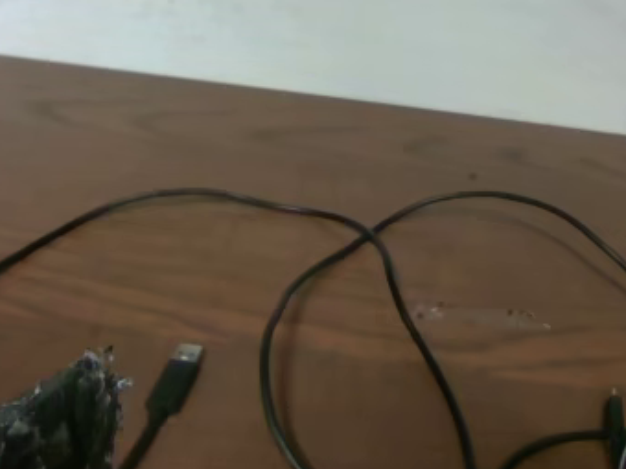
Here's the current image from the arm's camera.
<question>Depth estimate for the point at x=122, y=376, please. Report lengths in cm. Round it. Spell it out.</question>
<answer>Thirty-one centimetres</answer>
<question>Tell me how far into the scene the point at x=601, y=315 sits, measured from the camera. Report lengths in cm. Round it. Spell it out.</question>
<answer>Thirty-five centimetres</answer>
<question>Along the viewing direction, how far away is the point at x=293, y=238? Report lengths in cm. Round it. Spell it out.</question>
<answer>Forty-one centimetres</answer>
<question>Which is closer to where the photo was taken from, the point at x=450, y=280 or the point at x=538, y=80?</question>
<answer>The point at x=450, y=280</answer>
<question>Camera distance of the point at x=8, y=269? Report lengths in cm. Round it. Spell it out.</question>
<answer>Thirty-eight centimetres</answer>
